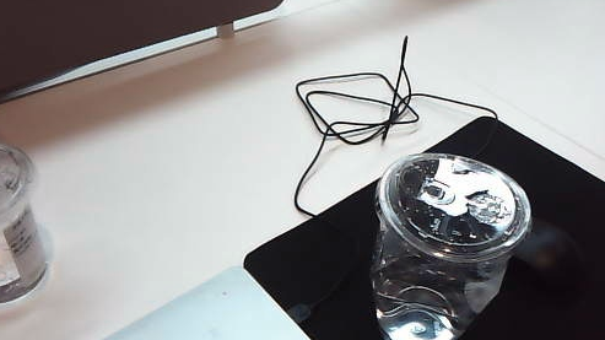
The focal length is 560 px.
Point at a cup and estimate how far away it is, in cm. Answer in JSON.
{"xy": [453, 214], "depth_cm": 34.5}
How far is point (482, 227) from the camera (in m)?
0.34
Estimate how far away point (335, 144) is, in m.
0.61
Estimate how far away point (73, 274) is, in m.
0.47
